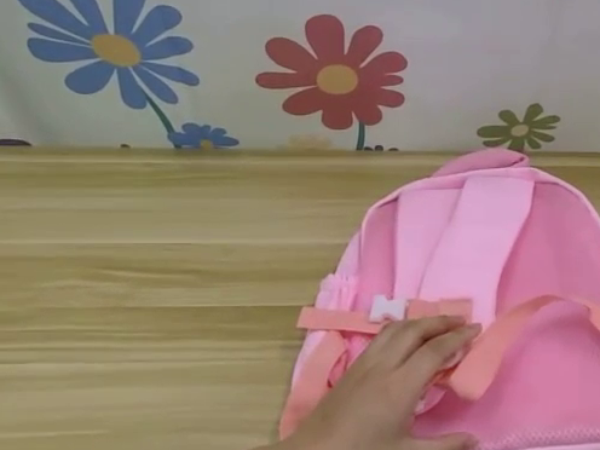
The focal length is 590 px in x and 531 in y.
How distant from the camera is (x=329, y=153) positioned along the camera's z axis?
69.4 centimetres

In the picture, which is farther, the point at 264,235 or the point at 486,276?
the point at 264,235

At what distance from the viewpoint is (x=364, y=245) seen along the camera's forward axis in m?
0.522

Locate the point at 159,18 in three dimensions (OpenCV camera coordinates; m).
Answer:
(-0.124, -0.208, 0.576)

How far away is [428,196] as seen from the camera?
540 millimetres

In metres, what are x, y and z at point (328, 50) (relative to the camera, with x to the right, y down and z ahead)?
(0.027, -0.187, 0.577)

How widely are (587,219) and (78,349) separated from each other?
429 mm

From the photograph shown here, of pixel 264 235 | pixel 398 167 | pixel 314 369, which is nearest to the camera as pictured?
pixel 314 369

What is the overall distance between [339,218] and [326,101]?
0.460ft

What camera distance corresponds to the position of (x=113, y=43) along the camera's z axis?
610mm

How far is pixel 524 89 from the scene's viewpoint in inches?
23.12

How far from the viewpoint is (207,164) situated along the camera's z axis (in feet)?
2.301

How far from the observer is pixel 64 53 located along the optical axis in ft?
2.076

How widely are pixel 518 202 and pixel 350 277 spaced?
16.8cm

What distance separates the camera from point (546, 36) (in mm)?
529

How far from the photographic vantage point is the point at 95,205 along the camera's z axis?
66.2 cm

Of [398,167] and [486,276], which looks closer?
[486,276]

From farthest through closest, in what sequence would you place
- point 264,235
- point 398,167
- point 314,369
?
point 398,167
point 264,235
point 314,369

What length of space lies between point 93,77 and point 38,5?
8.6 centimetres

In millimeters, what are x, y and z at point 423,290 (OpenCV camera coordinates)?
(95, 57, 457)

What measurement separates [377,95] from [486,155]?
0.444ft

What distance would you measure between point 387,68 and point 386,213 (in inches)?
6.64
